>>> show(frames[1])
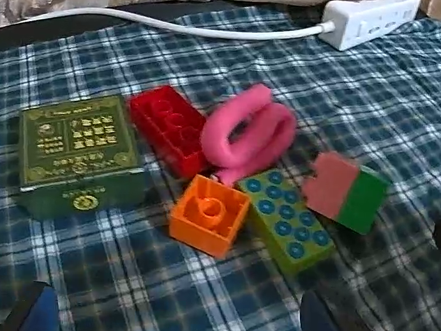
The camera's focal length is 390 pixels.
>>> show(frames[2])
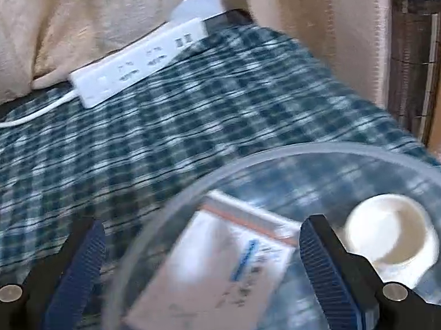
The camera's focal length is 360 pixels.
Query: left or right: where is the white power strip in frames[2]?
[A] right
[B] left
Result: B
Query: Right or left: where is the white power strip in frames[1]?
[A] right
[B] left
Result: A
